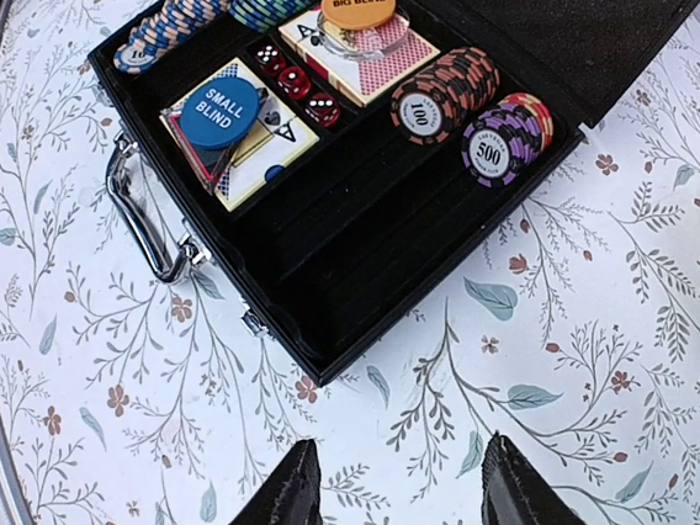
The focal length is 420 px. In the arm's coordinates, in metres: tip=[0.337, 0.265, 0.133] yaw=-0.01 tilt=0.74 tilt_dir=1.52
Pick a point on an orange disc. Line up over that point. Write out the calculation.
Orange disc: pixel (358, 4)
Going straight down, the gripper lands at: (391, 409)
Offset right in the image ≈ -0.019 m
Offset up in the image ≈ 0.242 m
Image right, in the arm's axes = (cos(yaw), sin(yaw)) = (cos(-0.01), sin(-0.01)) = (1.000, -0.010)
Image up, in the arm's axes = (-sin(yaw), cos(yaw)) = (0.010, 1.000)
Move = offset right × image right + offset up × image up = -0.019 × (1.000, -0.010) + 0.242 × (0.010, 1.000) = (-0.017, 0.242) m
Goal = tip + move = (0.337, 0.265) + (-0.017, 0.242) = (0.320, 0.507) m
Distance to move = √((-0.017)² + 0.242²) = 0.243 m
Lined up before the move (within 0.02 m)? 0.243 ≥ 0.02, so no
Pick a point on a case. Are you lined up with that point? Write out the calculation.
Case: pixel (354, 233)
Going straight down, the gripper lands at: (391, 409)
Offset right in the image ≈ -0.020 m
Offset up in the image ≈ 0.095 m
Image right, in the arm's axes = (cos(yaw), sin(yaw)) = (cos(-0.01), sin(-0.01)) = (1.000, -0.010)
Image up, in the arm's axes = (-sin(yaw), cos(yaw)) = (0.010, 1.000)
Move = offset right × image right + offset up × image up = -0.020 × (1.000, -0.010) + 0.095 × (0.010, 1.000) = (-0.019, 0.095) m
Goal = tip + move = (0.337, 0.265) + (-0.019, 0.095) = (0.318, 0.360) m
Distance to move = √((-0.019)² + 0.095²) = 0.097 m
Lined up (within 0.02 m)? 0.097 ≥ 0.02, so no
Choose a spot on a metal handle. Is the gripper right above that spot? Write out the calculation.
Metal handle: pixel (168, 270)
Going straight down, the gripper lands at: (391, 409)
Offset right in the image ≈ -0.127 m
Offset up in the image ≈ 0.073 m
Image right, in the arm's axes = (cos(yaw), sin(yaw)) = (cos(-0.01), sin(-0.01)) = (1.000, -0.010)
Image up, in the arm's axes = (-sin(yaw), cos(yaw)) = (0.010, 1.000)
Move = offset right × image right + offset up × image up = -0.127 × (1.000, -0.010) + 0.073 × (0.010, 1.000) = (-0.126, 0.074) m
Goal = tip + move = (0.337, 0.265) + (-0.126, 0.074) = (0.211, 0.339) m
Distance to move = √((-0.126)² + 0.074²) = 0.146 m
Lined up (within 0.02 m)? 0.146 ≥ 0.02, so no
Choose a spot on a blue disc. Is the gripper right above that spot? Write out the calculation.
Blue disc: pixel (219, 112)
Going straight down, the gripper lands at: (391, 409)
Offset right in the image ≈ -0.096 m
Offset up in the image ≈ 0.157 m
Image right, in the arm's axes = (cos(yaw), sin(yaw)) = (cos(-0.01), sin(-0.01)) = (1.000, -0.010)
Image up, in the arm's axes = (-sin(yaw), cos(yaw)) = (0.010, 1.000)
Move = offset right × image right + offset up × image up = -0.096 × (1.000, -0.010) + 0.157 × (0.010, 1.000) = (-0.094, 0.158) m
Goal = tip + move = (0.337, 0.265) + (-0.094, 0.158) = (0.243, 0.423) m
Distance to move = √((-0.094)² + 0.158²) = 0.184 m
Lined up (within 0.02 m)? 0.184 ≥ 0.02, so no
